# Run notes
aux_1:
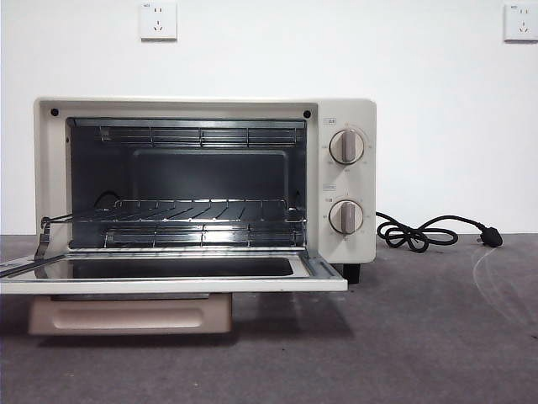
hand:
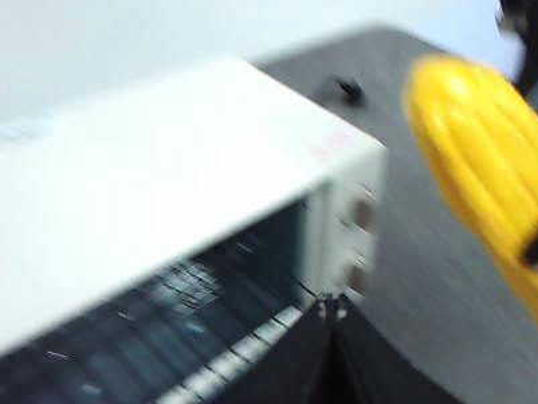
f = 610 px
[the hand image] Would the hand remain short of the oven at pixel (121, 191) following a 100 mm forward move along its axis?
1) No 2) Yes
2)
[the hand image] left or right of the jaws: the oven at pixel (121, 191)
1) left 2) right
1)
